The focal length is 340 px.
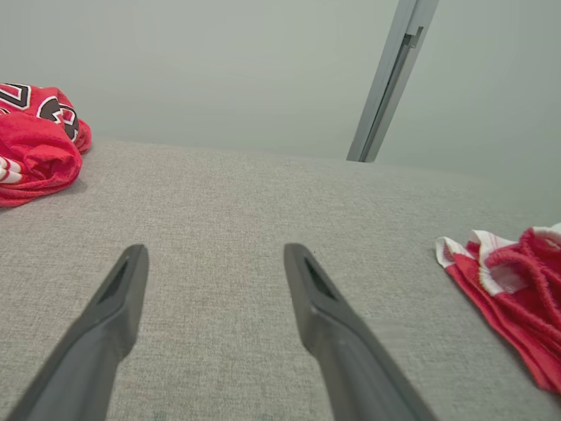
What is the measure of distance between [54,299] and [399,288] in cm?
21.5

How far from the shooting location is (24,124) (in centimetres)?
24.8

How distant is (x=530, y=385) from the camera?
0.204 metres

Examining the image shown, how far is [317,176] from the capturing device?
0.384 m

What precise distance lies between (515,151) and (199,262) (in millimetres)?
799

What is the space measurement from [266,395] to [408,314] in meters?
0.106

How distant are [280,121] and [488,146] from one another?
436 mm

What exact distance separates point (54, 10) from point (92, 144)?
0.333 meters

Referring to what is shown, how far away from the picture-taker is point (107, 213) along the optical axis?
0.830 ft

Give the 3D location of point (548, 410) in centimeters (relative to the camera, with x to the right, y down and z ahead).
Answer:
(13.8, 10.3, 19.4)

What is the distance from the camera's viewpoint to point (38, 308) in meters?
0.175

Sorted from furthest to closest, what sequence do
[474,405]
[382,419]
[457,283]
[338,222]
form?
[338,222], [457,283], [474,405], [382,419]

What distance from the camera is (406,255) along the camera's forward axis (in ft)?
0.907

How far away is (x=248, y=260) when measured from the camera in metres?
0.237

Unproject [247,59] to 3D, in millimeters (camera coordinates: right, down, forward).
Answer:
(-58, -267, 612)

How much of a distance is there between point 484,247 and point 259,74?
0.485 meters

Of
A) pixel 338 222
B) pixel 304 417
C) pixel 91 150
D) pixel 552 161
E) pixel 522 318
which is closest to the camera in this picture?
pixel 304 417

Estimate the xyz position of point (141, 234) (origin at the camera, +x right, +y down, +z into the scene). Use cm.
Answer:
(-10.0, 1.8, 23.9)

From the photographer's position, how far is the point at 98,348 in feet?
0.213

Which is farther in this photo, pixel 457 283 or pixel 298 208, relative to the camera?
pixel 298 208

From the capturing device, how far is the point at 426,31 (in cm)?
63.2

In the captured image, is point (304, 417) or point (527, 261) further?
point (527, 261)

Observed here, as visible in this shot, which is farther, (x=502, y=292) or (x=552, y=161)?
(x=552, y=161)
